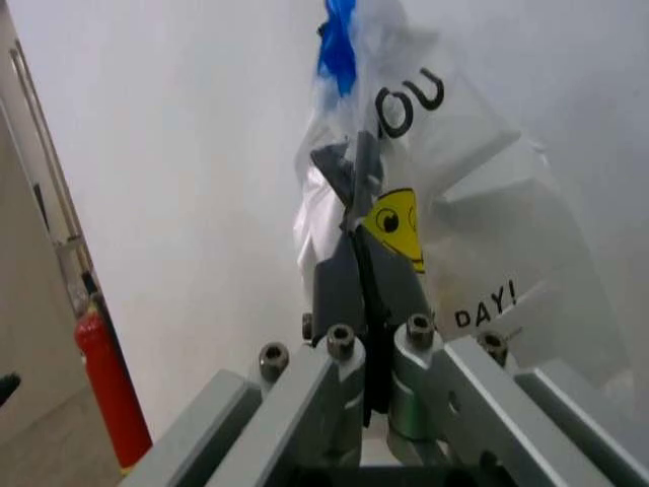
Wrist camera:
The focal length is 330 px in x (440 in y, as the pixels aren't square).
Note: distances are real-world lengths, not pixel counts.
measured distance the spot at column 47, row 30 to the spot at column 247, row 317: 24.7 inches
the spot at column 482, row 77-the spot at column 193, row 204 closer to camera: the spot at column 482, row 77
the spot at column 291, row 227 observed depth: 20.4 inches
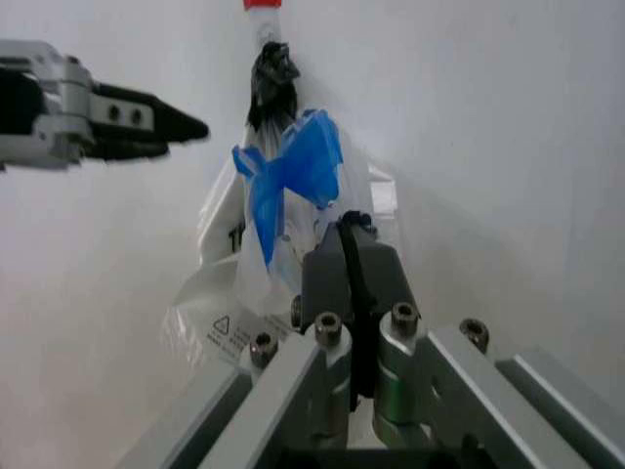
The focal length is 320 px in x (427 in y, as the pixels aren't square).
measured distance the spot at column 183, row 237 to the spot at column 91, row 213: 7.3 inches
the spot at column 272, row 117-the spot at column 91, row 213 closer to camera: the spot at column 272, row 117
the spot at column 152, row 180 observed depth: 21.0 inches
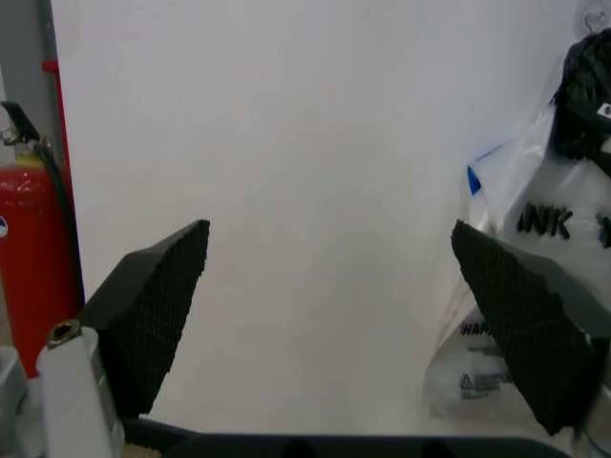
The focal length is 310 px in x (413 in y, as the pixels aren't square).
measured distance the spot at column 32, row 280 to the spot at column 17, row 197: 4.4 inches
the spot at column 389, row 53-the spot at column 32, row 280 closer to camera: the spot at column 389, row 53
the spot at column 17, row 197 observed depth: 21.1 inches
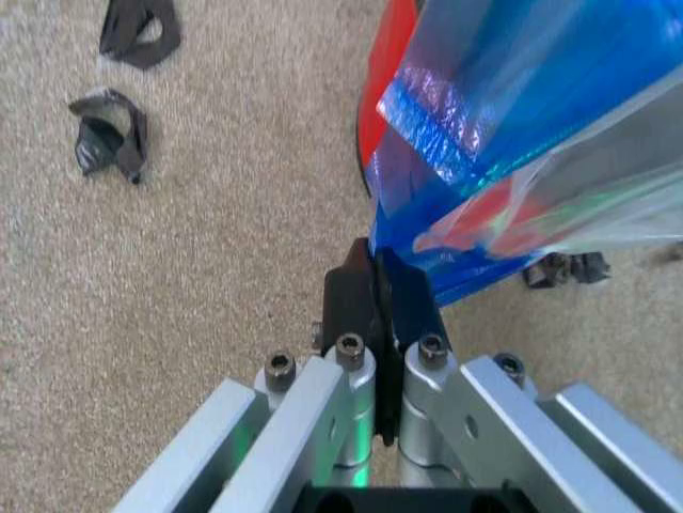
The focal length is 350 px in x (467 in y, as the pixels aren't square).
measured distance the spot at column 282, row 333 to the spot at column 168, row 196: 5.0 inches
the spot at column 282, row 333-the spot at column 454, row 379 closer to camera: the spot at column 454, row 379
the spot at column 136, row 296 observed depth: 10.5 inches
